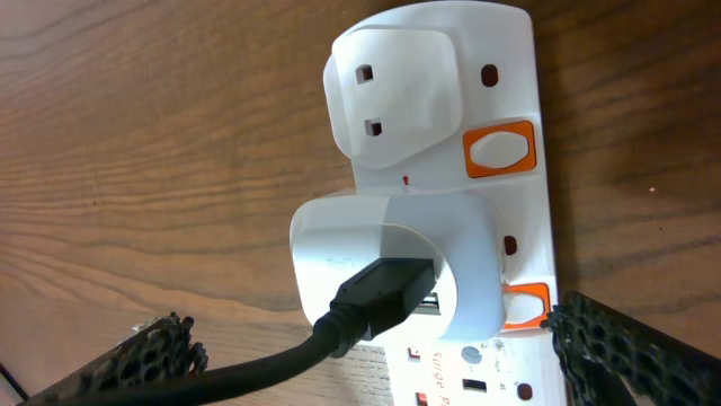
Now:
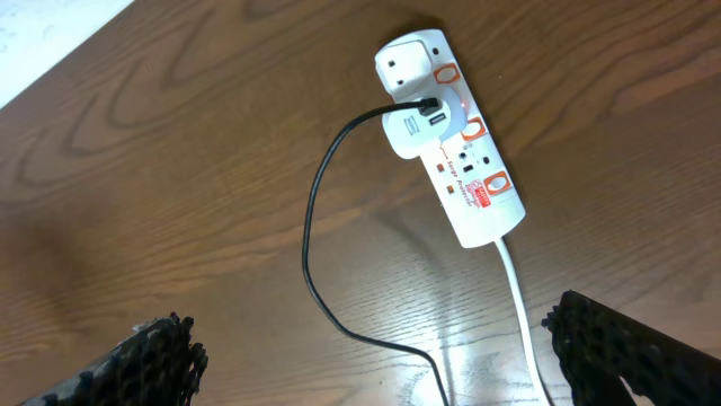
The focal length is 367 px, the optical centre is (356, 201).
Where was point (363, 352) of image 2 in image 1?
out of view
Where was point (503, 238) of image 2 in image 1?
out of view
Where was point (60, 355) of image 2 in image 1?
out of view
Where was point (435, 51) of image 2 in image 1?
[489, 75]
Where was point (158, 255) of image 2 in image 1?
[26, 238]
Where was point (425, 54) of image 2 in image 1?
[455, 77]
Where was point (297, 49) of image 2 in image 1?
out of view
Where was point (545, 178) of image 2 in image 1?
out of view
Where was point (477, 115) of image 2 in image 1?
[542, 276]
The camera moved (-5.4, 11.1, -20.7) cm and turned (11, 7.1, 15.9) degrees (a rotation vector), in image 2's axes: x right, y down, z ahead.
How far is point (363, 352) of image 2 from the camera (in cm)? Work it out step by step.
Match in image 1: out of view, so can't triangulate
Depth by eye ≈ 42.0 cm
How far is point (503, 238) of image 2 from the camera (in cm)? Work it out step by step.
Match in image 1: out of view, so can't triangulate
Depth by eye ≈ 35.3 cm
